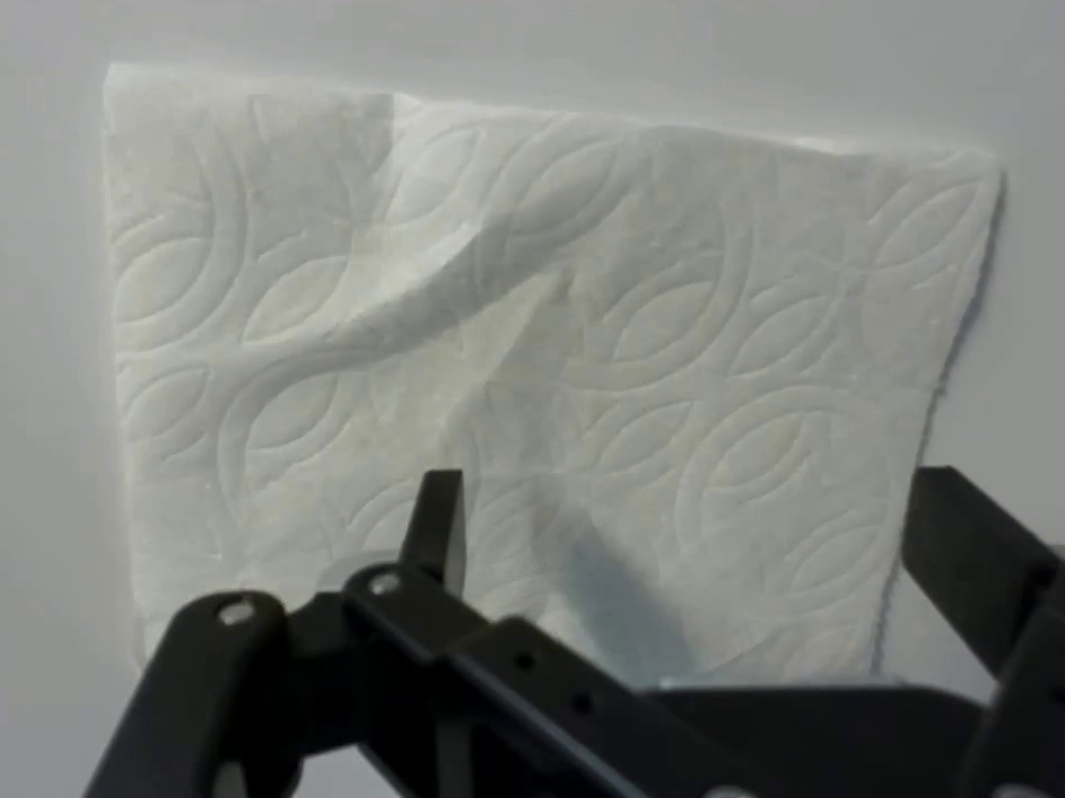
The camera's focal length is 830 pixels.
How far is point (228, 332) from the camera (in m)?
0.174
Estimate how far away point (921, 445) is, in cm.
19.6
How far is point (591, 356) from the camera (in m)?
0.180
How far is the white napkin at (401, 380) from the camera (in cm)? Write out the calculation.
Actual size ≈ 17.9 cm
Edge pixels: (116, 351), (922, 434)
Size in pixels = √((922 - 116)² + (434 - 351)²) = 810 px
Distance = focal length × actual size / size in pixels = 830 × 17.9 / 810 = 18.3 cm
